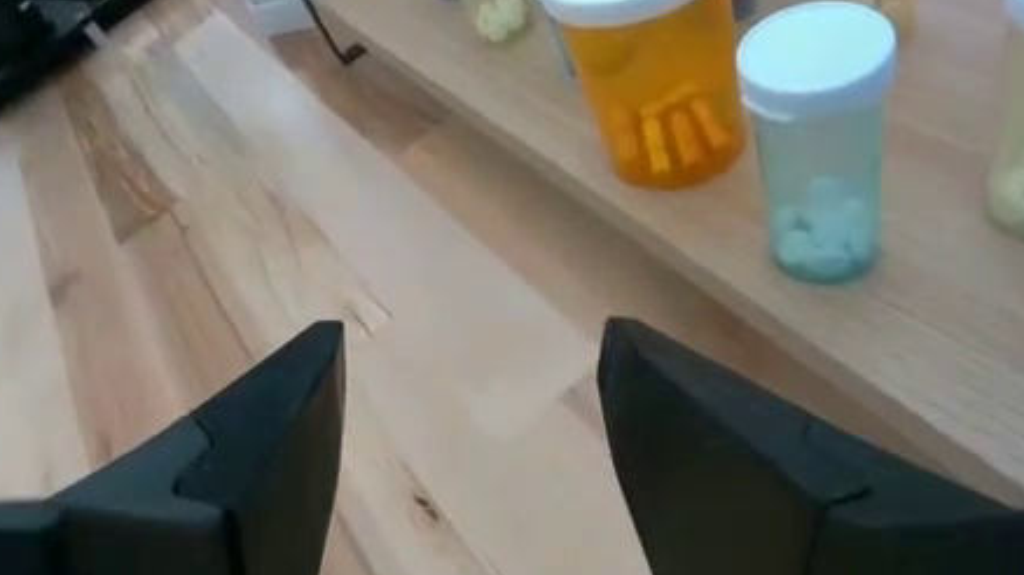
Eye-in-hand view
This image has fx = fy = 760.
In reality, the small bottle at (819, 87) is 2.3 cm wide.
